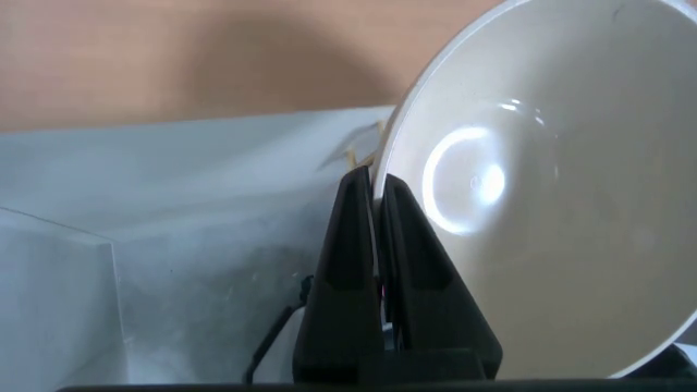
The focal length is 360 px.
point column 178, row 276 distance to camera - 0.820 m.
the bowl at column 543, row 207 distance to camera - 0.188 m.
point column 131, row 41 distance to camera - 0.165 m.
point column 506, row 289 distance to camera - 0.183 m.
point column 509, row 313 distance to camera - 0.176 m.
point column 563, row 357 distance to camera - 0.161 m.
